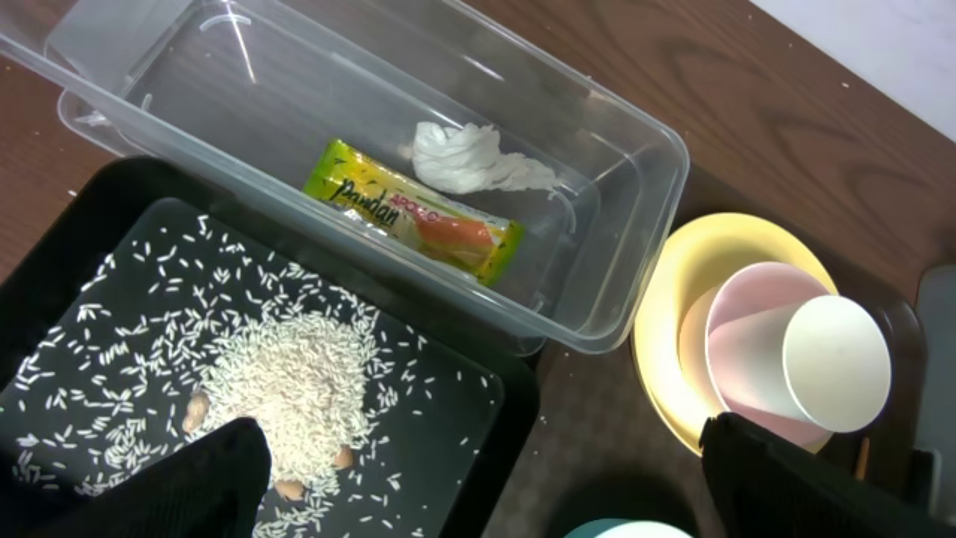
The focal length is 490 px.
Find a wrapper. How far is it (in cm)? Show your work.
Position in the image: (411, 212)
Opposite edges: (317, 165), (508, 258)
Apparent size = sqrt((508 - 317)^2 + (258 - 165)^2) = 212 px
Actual size: about 13.2 cm
Distance = focal length * actual size / apparent size = 490 * 13.2 / 212 = 30.5 cm
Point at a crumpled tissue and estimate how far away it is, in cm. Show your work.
Position in the image: (471, 157)
Opposite edges: (411, 157), (539, 161)
Apparent size = sqrt((539 - 411)^2 + (161 - 157)^2) = 128 px
Actual size: about 8.5 cm
Distance = focal length * actual size / apparent size = 490 * 8.5 / 128 = 32.5 cm
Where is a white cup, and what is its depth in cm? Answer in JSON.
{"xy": [834, 359], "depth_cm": 28.2}
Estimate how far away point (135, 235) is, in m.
0.282
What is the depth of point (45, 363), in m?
0.260
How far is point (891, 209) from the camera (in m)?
0.432
